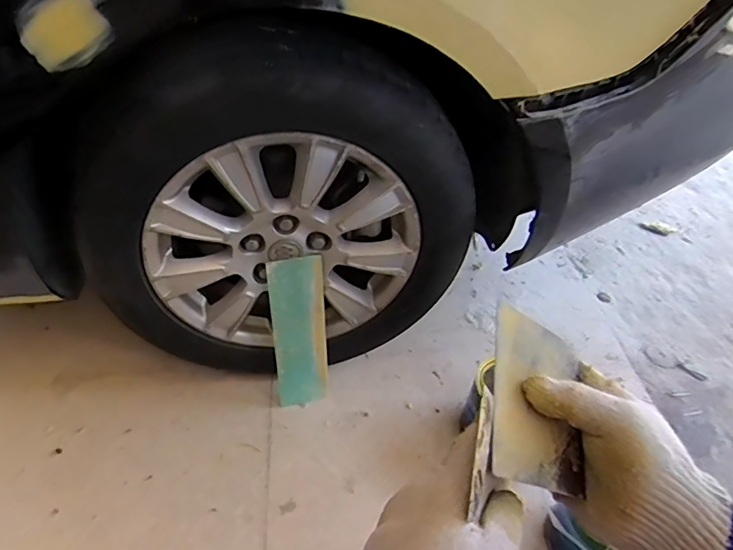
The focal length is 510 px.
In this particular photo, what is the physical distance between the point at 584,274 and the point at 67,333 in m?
1.352

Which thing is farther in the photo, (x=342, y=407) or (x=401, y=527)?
(x=342, y=407)

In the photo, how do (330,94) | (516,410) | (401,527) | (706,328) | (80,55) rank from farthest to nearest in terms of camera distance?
(706,328) > (330,94) > (80,55) > (516,410) > (401,527)

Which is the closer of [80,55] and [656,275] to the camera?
[80,55]

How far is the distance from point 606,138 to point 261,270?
593mm

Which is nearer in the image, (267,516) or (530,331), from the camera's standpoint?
(530,331)

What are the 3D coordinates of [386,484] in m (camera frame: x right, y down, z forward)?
(0.035, 0.390, 0.949)

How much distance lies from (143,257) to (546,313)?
988 mm

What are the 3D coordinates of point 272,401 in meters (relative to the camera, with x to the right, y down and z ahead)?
(-0.197, 0.261, 1.031)

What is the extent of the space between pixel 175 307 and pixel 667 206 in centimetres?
172.7

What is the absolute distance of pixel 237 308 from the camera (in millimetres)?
929

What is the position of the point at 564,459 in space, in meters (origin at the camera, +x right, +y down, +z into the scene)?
(0.142, 0.133, 0.380)

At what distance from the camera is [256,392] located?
103.4cm

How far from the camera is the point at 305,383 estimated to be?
101.9cm

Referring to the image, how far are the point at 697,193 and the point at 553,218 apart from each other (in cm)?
146.9

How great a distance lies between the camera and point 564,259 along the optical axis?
60.07 inches

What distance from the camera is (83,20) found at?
51.2cm

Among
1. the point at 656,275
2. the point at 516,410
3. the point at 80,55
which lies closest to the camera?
the point at 516,410

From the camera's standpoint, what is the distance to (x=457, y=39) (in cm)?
61.9

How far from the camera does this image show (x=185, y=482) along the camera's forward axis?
2.892 ft

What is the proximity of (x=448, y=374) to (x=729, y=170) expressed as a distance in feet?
5.894

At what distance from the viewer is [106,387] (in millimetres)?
997

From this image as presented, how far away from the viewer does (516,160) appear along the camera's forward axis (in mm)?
797
